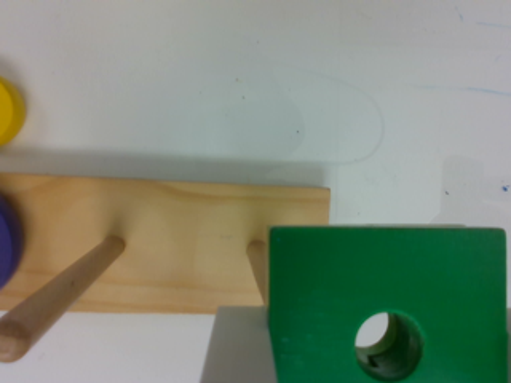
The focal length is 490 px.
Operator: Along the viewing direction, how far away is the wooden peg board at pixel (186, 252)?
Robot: ~32 centimeters
